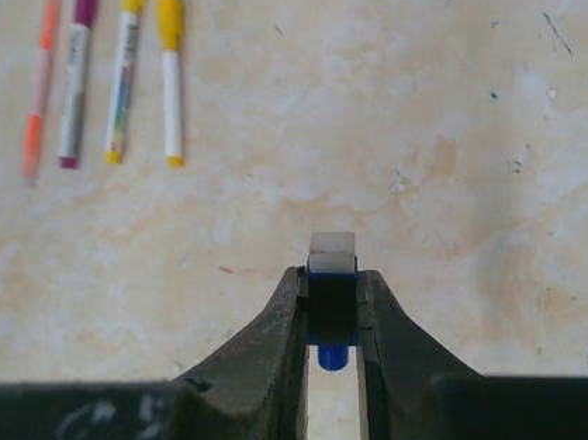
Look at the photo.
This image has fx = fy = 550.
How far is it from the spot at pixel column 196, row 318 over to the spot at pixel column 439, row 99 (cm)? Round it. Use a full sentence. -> The direct distance between the spot at pixel column 196, row 318 and the spot at pixel column 439, row 99 works out to 19 centimeters.
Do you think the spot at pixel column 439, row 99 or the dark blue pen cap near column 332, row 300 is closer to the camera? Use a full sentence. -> Depth-wise, of the spot at pixel column 439, row 99 and the dark blue pen cap near column 332, row 300, the nearer is the dark blue pen cap near column 332, row 300.
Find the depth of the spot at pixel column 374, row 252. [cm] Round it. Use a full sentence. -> The spot at pixel column 374, row 252 sits 28 centimeters from the camera.
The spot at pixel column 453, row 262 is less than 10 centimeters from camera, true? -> No
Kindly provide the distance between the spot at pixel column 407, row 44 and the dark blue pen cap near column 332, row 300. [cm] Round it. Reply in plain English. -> Straight-line distance, the spot at pixel column 407, row 44 to the dark blue pen cap near column 332, row 300: 19 centimeters.
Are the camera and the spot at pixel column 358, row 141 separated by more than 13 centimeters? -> Yes
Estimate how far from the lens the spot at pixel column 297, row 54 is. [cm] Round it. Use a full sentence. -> Along the camera's viewing axis, the spot at pixel column 297, row 54 is 31 centimeters out.
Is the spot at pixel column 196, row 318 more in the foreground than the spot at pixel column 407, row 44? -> No
